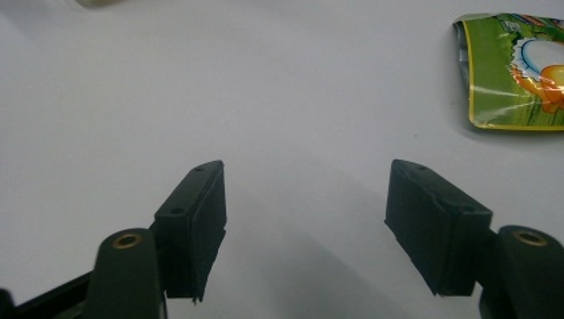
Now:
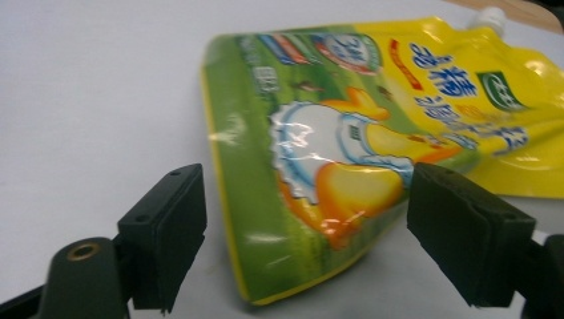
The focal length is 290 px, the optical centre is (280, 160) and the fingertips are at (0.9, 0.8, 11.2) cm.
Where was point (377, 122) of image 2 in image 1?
out of view
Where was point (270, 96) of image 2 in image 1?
[515, 32]
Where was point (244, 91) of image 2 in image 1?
[495, 29]
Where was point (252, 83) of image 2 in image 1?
[501, 26]
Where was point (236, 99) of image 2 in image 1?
[488, 32]
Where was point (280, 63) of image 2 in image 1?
[523, 23]
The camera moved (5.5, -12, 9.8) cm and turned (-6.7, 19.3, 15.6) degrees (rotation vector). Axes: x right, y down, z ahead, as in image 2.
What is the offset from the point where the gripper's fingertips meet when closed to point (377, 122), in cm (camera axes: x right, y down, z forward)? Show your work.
In image 1: out of view, so can't triangulate
Depth ≈ 10.0 cm
Right of the camera = (x − centre x) × depth / focal length = (377 − 280) × 10.0 / 290 = 3.3 cm
Down from the camera = (y − centre y) × depth / focal length = (122 − 160) × 10.0 / 290 = -1.3 cm
From the fingertips = (right, down, depth) − fingertips = (3.3, -1.3, 10.0) − (0.9, 0.8, 11.2) = (2.4, -2.1, -1.2) cm
If I closed now, would that point be between the fingertips? no
